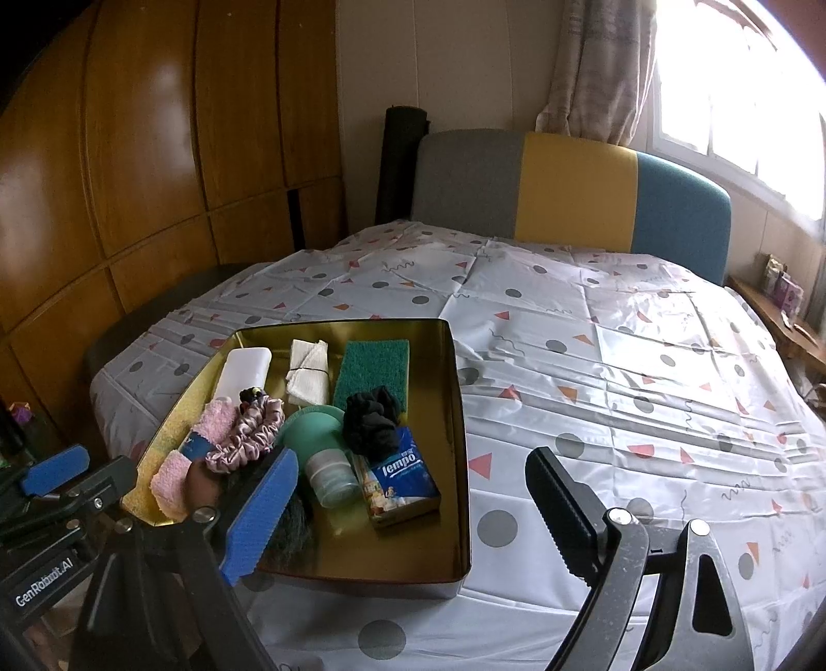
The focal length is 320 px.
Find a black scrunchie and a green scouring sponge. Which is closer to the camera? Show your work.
Black scrunchie: pixel (371, 418), depth ≈ 21.7 cm
Green scouring sponge: pixel (371, 367), depth ≈ 31.5 cm
Compare the depths: 21.7 < 31.5
Answer: black scrunchie
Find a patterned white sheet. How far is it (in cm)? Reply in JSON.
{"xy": [619, 361], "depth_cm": 37.2}
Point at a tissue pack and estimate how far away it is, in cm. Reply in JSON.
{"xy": [400, 474], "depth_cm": 22.2}
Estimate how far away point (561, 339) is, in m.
0.415
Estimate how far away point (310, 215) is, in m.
1.241
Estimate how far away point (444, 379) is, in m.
0.341
